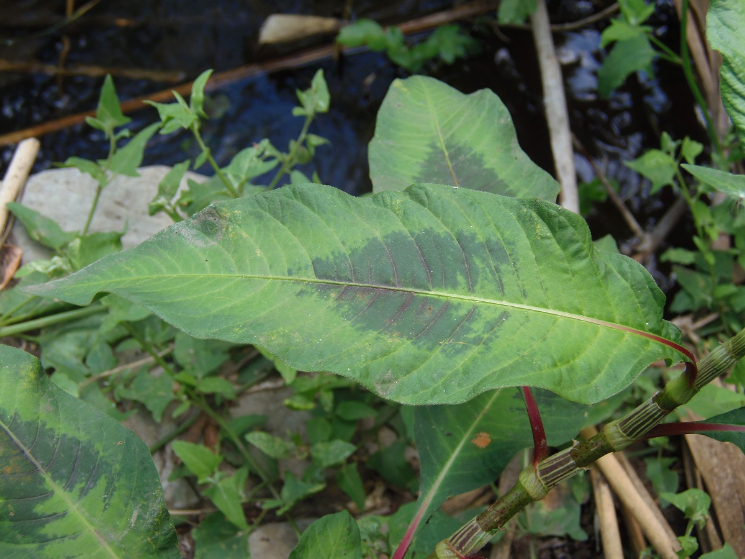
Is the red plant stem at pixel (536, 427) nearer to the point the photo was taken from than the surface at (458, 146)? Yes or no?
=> Yes
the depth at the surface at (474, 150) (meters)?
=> 0.256 m
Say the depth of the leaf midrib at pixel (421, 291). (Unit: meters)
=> 0.194 m
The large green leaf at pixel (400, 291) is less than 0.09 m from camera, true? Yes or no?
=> No
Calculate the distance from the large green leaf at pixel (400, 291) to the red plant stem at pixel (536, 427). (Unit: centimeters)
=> 5.3 cm
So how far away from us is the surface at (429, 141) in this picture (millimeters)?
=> 260 mm
